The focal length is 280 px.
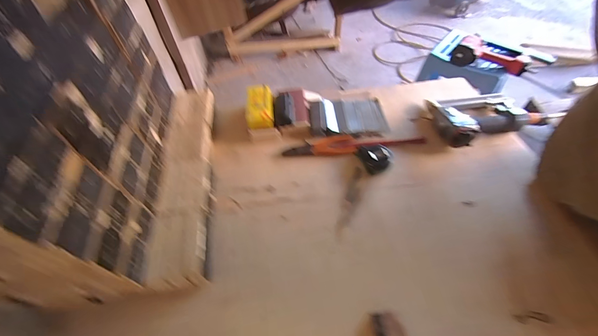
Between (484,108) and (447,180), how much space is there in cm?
25.5

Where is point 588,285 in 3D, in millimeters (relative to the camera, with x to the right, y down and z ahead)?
(479, 195, 455)

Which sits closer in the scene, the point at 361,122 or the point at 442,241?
the point at 442,241

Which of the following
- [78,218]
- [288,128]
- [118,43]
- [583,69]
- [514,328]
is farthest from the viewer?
[583,69]

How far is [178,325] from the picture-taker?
0.44 m

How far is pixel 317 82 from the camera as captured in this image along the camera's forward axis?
1.73 meters

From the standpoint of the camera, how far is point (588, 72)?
1.53m

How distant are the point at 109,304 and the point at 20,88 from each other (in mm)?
352

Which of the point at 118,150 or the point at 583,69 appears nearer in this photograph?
the point at 118,150

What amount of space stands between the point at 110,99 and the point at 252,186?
299 millimetres

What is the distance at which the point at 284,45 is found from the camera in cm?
181.3

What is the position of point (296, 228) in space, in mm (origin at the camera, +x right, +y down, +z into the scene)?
(-5, 120, 547)

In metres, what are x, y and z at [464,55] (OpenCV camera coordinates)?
(0.611, -0.415, 1.016)

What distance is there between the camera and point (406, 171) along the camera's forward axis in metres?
0.60

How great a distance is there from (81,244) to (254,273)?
0.866 feet

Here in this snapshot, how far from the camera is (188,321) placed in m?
0.44

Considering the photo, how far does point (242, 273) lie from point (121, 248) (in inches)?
7.76

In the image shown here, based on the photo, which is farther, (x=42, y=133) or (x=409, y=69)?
(x=409, y=69)

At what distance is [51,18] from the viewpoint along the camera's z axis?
1.113 feet

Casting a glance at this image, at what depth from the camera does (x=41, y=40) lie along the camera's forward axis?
1.022 ft

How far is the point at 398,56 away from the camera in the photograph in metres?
1.84

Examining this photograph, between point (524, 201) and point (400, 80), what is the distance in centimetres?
133.8

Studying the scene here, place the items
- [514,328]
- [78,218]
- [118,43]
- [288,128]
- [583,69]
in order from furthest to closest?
[583,69] → [288,128] → [118,43] → [514,328] → [78,218]
